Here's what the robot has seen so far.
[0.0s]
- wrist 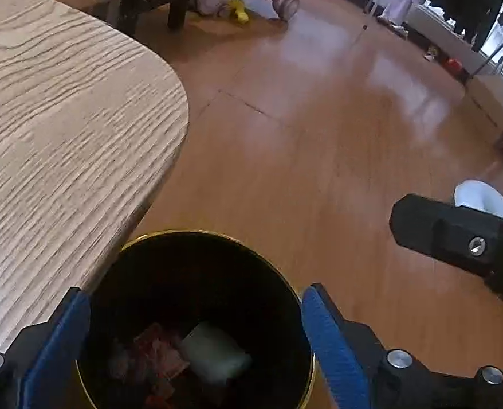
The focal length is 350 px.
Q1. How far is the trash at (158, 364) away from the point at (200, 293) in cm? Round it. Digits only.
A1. 13

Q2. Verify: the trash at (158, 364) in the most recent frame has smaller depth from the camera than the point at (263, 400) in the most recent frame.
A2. no

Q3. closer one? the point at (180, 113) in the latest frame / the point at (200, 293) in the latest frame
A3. point at (180, 113) in the latest frame

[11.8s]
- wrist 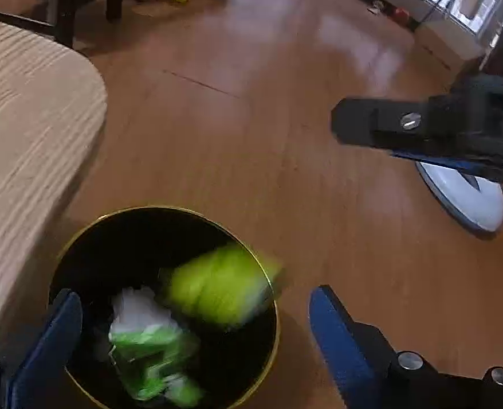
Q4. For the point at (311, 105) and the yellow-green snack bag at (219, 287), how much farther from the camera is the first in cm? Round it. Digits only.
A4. 70

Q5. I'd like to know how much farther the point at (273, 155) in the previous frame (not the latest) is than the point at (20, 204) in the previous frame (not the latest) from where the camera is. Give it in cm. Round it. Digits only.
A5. 78

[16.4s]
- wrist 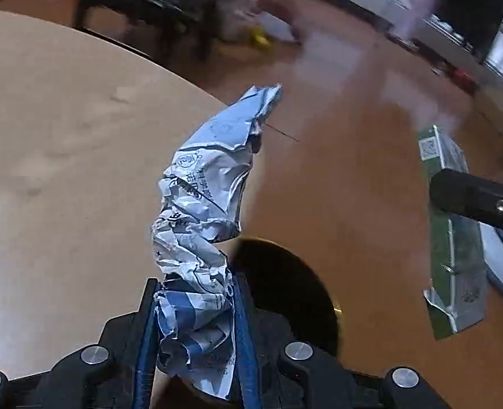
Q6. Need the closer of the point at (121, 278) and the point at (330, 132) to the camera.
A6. point at (121, 278)

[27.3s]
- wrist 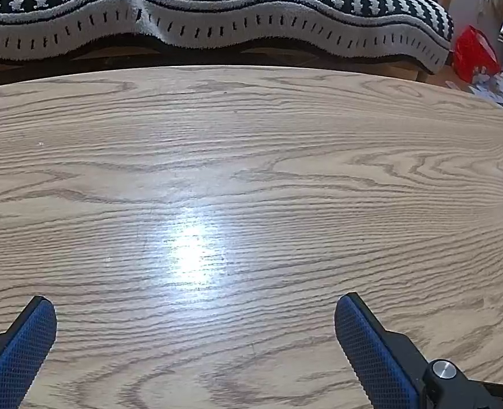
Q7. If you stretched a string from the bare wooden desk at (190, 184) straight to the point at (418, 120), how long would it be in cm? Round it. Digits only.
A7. 33

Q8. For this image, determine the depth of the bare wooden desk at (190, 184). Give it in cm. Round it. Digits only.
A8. 28

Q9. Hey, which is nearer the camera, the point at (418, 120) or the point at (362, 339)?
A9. point at (362, 339)

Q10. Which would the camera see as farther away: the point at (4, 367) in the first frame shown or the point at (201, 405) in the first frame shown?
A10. point at (201, 405) in the first frame shown

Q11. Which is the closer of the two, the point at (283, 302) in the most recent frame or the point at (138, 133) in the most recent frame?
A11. point at (283, 302) in the most recent frame

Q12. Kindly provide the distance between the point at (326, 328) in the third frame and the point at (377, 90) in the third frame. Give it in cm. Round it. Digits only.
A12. 153

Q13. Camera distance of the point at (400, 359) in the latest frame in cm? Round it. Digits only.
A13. 8

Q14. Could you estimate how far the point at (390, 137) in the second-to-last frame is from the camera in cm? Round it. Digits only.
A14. 139

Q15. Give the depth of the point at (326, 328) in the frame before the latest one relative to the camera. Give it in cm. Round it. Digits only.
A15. 46

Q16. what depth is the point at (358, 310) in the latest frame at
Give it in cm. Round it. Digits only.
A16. 10

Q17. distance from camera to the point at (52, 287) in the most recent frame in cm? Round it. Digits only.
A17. 20

